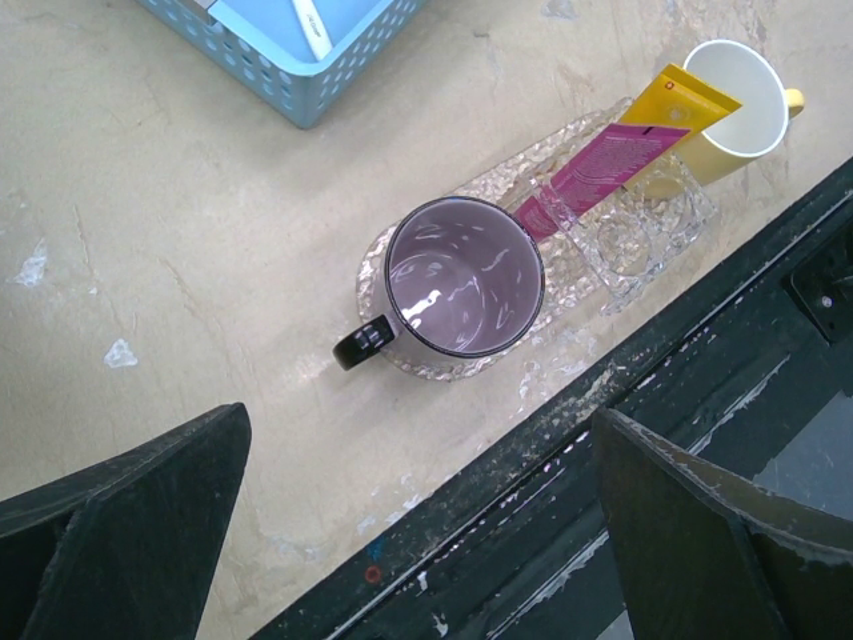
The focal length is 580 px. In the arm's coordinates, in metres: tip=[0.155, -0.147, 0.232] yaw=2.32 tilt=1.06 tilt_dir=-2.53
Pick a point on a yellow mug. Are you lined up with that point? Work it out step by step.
Yellow mug: pixel (744, 136)
Spot straight below the gripper: (343, 430)
Offset right in the image ≈ 0.249 m
Offset up in the image ≈ 0.194 m
Image right, in the arm's axes = (cos(yaw), sin(yaw)) = (cos(2.32), sin(2.32)) = (-0.681, 0.732)
Image up, in the arm's axes = (-sin(yaw), cos(yaw)) = (-0.732, -0.681)
Move = offset right * image right + offset up * image up = 0.249 * (-0.681, 0.732) + 0.194 * (-0.732, -0.681) = (-0.312, 0.050) m
Goal = tip + move = (0.155, -0.147) + (-0.312, 0.050) = (-0.157, -0.097) m
Distance to move = sqrt((-0.312)^2 + 0.050^2) = 0.316 m
Lined up (within 0.02 m)? 0.316 >= 0.02, so no
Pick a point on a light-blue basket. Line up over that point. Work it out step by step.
Light-blue basket: pixel (245, 32)
Spot straight below the gripper: (343, 430)
Offset right in the image ≈ -0.069 m
Offset up in the image ≈ 0.208 m
Image right, in the arm's axes = (cos(yaw), sin(yaw)) = (cos(2.32), sin(2.32)) = (-0.681, 0.732)
Image up, in the arm's axes = (-sin(yaw), cos(yaw)) = (-0.732, -0.681)
Move = offset right * image right + offset up * image up = -0.069 * (-0.681, 0.732) + 0.208 * (-0.732, -0.681) = (-0.105, -0.192) m
Goal = tip + move = (0.155, -0.147) + (-0.105, -0.192) = (0.050, -0.339) m
Distance to move = sqrt((-0.105)^2 + (-0.192)^2) = 0.219 m
Lined up before the move (within 0.02 m)? 0.219 >= 0.02, so no
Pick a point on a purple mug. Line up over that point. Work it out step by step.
Purple mug: pixel (461, 292)
Spot straight below the gripper: (343, 430)
Offset right in the image ≈ 0.074 m
Offset up in the image ≈ 0.093 m
Image right, in the arm's axes = (cos(yaw), sin(yaw)) = (cos(2.32), sin(2.32)) = (-0.681, 0.732)
Image up, in the arm's axes = (-sin(yaw), cos(yaw)) = (-0.732, -0.681)
Move = offset right * image right + offset up * image up = 0.074 * (-0.681, 0.732) + 0.093 * (-0.732, -0.681) = (-0.118, -0.009) m
Goal = tip + move = (0.155, -0.147) + (-0.118, -0.009) = (0.037, -0.156) m
Distance to move = sqrt((-0.118)^2 + (-0.009)^2) = 0.118 m
Lined up before the move (within 0.02 m)? 0.118 >= 0.02, so no
